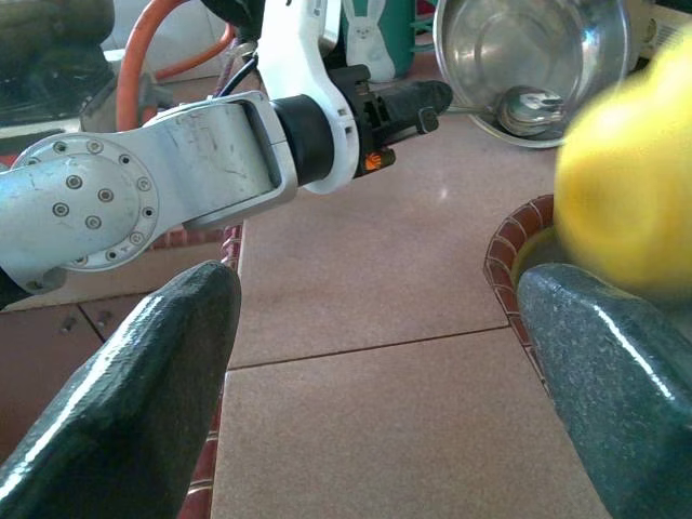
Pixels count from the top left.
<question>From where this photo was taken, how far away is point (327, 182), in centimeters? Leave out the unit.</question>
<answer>24.2</answer>
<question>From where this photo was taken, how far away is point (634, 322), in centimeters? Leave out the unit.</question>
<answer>6.6</answer>
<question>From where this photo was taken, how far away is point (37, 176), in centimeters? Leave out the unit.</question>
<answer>16.3</answer>
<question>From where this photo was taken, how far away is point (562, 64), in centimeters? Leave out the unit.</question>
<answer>36.1</answer>
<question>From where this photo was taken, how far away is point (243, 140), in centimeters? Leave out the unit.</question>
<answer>20.2</answer>
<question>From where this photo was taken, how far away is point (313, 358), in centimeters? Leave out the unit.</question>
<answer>21.3</answer>
